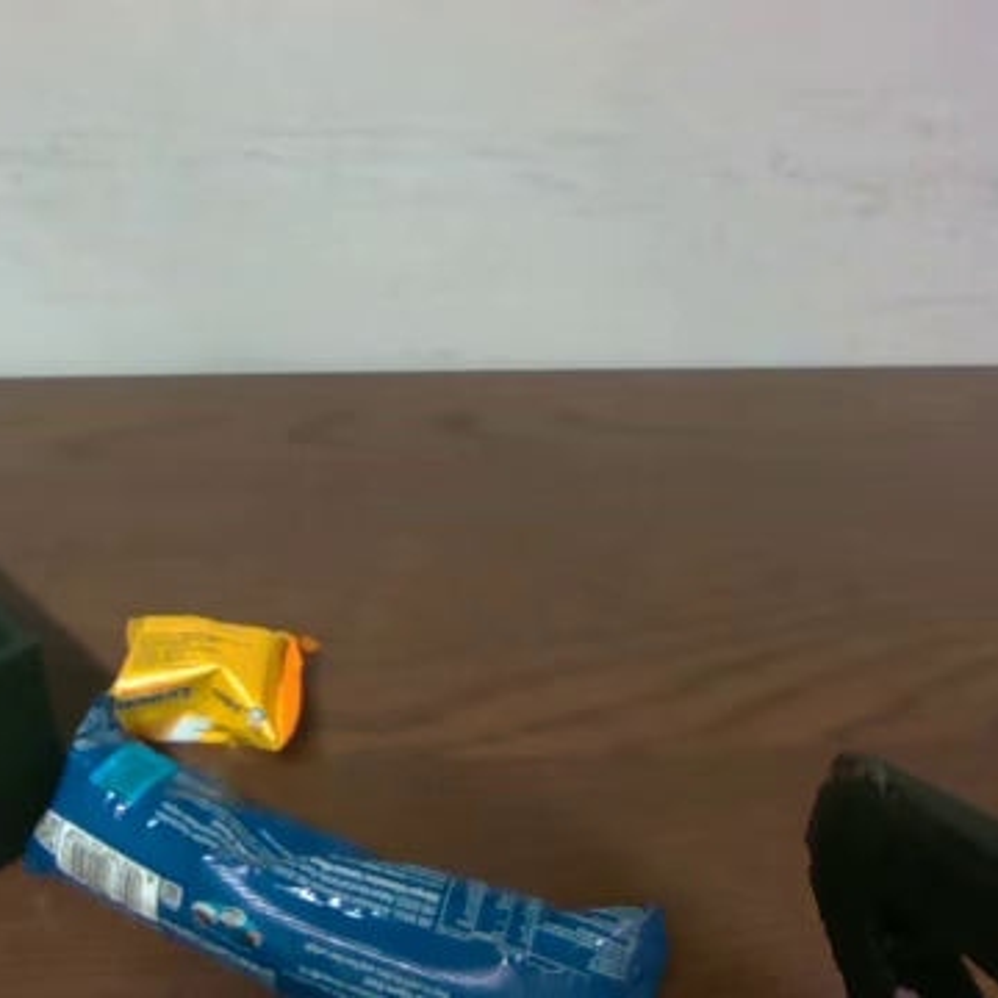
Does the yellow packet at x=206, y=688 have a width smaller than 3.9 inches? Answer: yes
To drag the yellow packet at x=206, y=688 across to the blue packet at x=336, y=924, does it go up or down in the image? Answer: down
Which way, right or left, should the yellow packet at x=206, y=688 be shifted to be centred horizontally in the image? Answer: right
